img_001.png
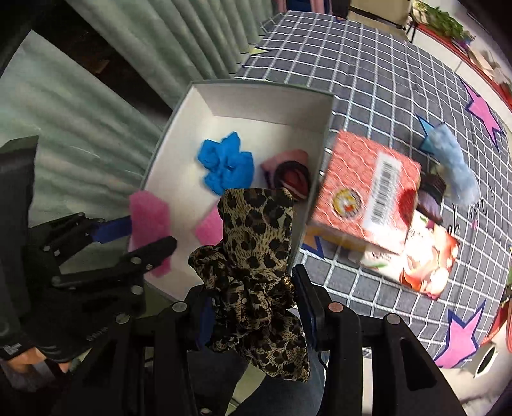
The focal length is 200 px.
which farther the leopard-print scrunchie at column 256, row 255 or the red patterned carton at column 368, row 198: red patterned carton
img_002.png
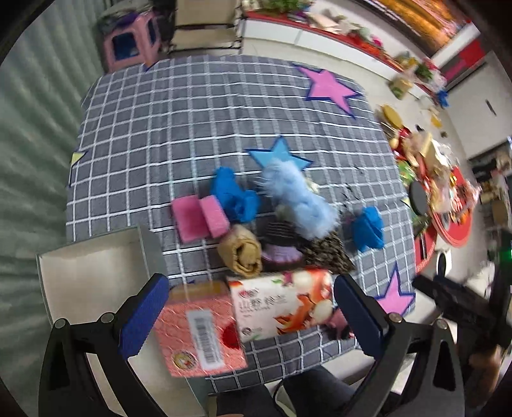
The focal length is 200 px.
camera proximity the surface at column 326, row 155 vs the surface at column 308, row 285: surface at column 308, row 285
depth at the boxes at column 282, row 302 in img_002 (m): 0.243
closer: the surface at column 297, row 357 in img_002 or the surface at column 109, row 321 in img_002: surface at column 109, row 321 in img_002
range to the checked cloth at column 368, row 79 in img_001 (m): 0.276
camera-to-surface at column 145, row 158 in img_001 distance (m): 0.759
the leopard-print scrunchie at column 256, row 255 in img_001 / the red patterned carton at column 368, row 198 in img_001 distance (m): 0.091
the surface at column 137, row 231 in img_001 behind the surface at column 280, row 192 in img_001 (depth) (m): 0.067
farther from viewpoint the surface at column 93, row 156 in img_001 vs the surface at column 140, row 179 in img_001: surface at column 140, row 179 in img_001
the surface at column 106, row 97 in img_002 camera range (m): 0.312
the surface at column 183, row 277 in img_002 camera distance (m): 0.283
